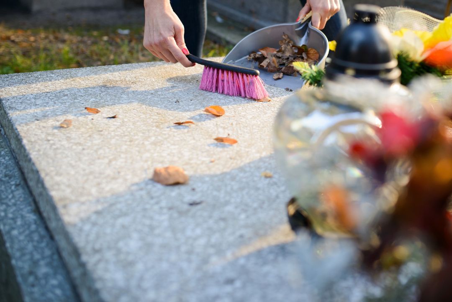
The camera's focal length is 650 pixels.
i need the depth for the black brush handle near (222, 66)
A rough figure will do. Roughly 1.2 m
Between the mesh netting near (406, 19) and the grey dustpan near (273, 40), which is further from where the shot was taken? The grey dustpan
